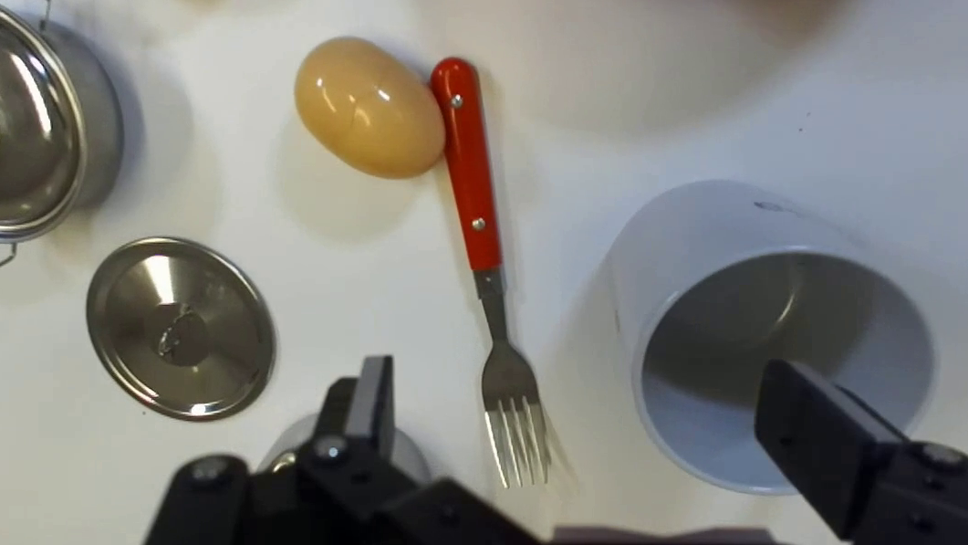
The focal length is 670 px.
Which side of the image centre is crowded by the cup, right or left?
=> Right.
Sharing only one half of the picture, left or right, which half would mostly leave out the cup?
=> Left.
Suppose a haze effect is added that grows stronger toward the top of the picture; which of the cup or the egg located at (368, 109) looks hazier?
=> The egg.
